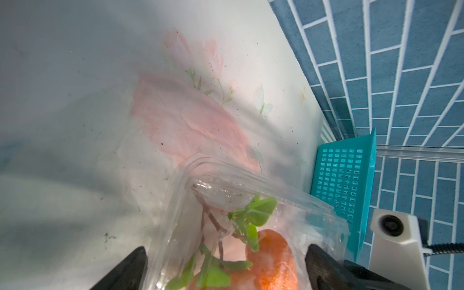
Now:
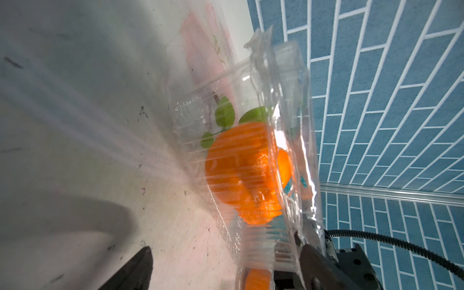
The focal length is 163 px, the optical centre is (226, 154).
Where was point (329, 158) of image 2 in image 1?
[405, 121]
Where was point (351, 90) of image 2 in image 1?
[457, 28]
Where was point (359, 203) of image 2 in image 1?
[456, 173]
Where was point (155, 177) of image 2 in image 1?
hidden
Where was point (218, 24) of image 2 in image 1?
[191, 51]
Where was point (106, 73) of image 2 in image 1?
[56, 243]
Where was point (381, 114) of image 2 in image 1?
out of view
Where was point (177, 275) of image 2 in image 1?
out of view
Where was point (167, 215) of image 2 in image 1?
out of view
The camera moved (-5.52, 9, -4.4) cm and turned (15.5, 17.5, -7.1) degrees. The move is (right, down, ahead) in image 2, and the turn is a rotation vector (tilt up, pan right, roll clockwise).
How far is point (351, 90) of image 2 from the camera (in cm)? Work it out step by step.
In image 1: (457, 28)
Lens distortion: small, but non-square pixels can throw off triangulation
Depth ≈ 36.6 cm
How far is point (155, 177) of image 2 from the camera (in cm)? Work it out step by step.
In image 1: hidden, so can't triangulate
Depth ≈ 11.6 cm
